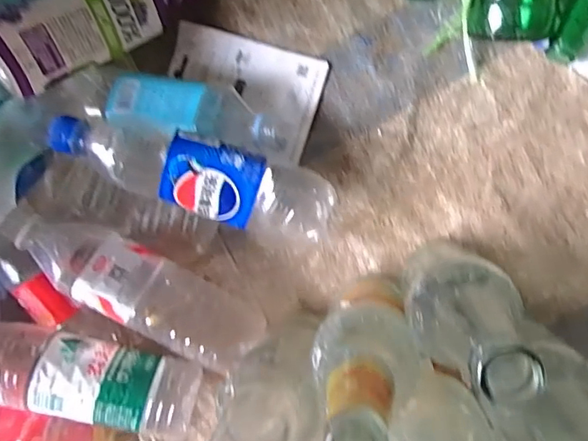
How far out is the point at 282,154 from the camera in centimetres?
46.7

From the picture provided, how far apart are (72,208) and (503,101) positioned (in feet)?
1.353

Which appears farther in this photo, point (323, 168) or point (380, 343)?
point (323, 168)

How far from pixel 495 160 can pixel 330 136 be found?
0.151 meters

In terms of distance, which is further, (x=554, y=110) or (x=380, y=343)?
(x=554, y=110)

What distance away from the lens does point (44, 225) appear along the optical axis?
434 mm

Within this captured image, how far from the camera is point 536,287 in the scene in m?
0.428

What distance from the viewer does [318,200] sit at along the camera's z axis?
42.4cm

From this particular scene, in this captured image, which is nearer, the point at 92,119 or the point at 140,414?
the point at 140,414

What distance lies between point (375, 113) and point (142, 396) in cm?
31.5

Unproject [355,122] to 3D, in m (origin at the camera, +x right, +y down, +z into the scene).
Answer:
(0.058, -0.092, 0.463)

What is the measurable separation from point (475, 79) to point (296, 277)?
0.801ft

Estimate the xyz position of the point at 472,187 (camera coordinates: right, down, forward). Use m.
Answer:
(0.159, -0.030, 0.435)

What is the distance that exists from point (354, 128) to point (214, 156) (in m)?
0.141

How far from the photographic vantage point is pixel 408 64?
1.479 feet

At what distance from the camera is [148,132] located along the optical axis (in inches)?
16.91

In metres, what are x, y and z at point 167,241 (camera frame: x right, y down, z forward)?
(-0.119, 0.020, 0.472)

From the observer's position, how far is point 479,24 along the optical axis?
40.9cm

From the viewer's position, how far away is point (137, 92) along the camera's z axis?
446mm

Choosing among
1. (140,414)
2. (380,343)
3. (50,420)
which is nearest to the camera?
(380,343)

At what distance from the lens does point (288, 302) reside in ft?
1.560

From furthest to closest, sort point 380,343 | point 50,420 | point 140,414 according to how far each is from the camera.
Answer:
point 50,420, point 140,414, point 380,343

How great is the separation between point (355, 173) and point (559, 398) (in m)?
0.260
